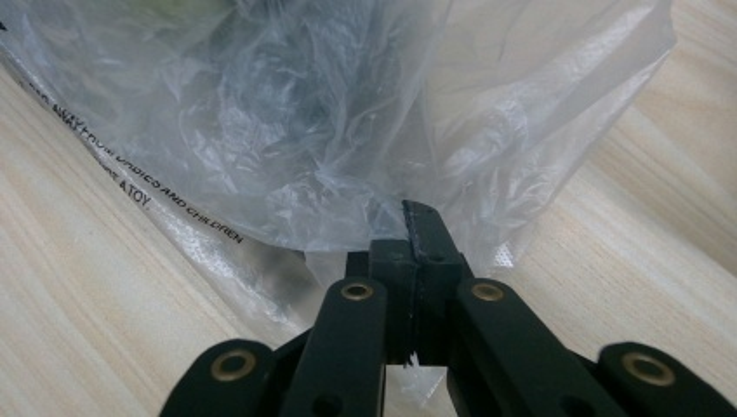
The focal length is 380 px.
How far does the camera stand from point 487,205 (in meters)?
0.120

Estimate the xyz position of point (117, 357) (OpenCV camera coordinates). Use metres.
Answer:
(-0.087, 0.052, 0.130)

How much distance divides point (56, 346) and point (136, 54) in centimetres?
11.0

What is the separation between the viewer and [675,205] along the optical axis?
0.428 ft

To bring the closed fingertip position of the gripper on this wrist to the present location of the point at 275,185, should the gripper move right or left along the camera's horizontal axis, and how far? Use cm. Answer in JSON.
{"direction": "left", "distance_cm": 4.0}

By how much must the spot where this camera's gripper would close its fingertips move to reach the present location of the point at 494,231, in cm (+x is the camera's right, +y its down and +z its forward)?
(3.0, 0.1, 0.4)

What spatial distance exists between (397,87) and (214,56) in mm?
73

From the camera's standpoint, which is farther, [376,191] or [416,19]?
[416,19]

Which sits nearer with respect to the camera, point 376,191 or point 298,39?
point 376,191

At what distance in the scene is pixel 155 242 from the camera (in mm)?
137

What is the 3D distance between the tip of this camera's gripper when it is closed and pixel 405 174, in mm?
21

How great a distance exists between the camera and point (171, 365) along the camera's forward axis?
129mm

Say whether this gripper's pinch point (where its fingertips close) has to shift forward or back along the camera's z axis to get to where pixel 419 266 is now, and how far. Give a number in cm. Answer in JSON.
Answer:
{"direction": "back", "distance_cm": 3.5}

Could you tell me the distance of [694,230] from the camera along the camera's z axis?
5.07 inches

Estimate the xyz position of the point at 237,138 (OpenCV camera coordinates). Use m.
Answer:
(-0.047, -0.025, 0.136)

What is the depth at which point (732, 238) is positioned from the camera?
0.128m

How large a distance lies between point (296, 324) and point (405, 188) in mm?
54

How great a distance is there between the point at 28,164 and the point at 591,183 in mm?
211

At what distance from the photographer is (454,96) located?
13.3 cm

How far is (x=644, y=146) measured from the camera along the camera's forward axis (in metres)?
0.135

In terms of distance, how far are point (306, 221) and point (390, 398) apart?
0.184ft

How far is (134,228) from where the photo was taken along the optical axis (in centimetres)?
13.8

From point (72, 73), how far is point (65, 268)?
2.82 inches

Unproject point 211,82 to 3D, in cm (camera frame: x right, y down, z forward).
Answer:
(-6.0, -4.8, 14.4)
